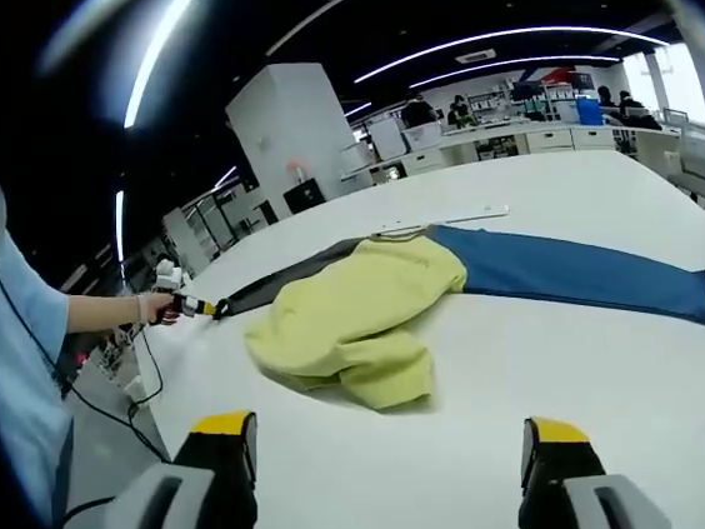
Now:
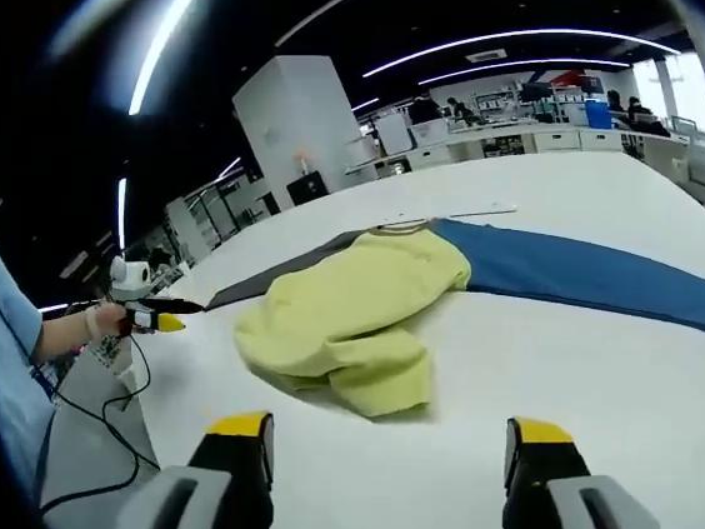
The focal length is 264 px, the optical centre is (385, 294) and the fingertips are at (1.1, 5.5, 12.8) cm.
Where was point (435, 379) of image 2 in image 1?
[436, 374]
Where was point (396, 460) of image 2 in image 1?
[402, 447]
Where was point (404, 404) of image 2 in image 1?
[407, 397]
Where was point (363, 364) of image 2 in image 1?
[370, 363]
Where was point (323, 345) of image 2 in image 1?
[333, 347]
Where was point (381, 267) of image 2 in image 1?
[382, 273]
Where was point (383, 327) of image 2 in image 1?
[386, 328]
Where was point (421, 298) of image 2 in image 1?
[421, 301]
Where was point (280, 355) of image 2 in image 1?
[290, 358]
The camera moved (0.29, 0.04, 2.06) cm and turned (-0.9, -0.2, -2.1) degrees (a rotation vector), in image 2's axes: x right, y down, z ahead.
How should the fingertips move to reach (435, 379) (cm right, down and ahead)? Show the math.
In image 1: (436, 374)
Lens distortion: small
Without the rotation = (436, 374) rotated by (0.9, 0.2, 2.1) degrees = (434, 371)
Shift in y = 371 - 379 = -8 px, too small to triangulate
Depth ≈ 19.1 cm
Right of the camera ≈ 3.9 cm
Down from the camera ≈ 6.5 cm
From the fingertips = (right, down, depth) - fingertips = (3.9, 6.5, 19.1) - (1.1, 5.5, 12.8) = (2.8, 1.0, 6.3) cm
If I closed now, would that point be between the fingertips? no
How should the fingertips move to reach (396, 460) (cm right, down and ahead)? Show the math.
In image 1: (402, 447)
Lens distortion: too large to triangulate
Depth ≈ 14.5 cm
Right of the camera ≈ 0.8 cm
Down from the camera ≈ 10.7 cm
From the fingertips = (right, down, depth) - fingertips = (0.8, 10.7, 14.5) - (1.1, 5.5, 12.8) = (-0.3, 5.2, 1.7) cm
If I closed now, would that point be between the fingertips? no
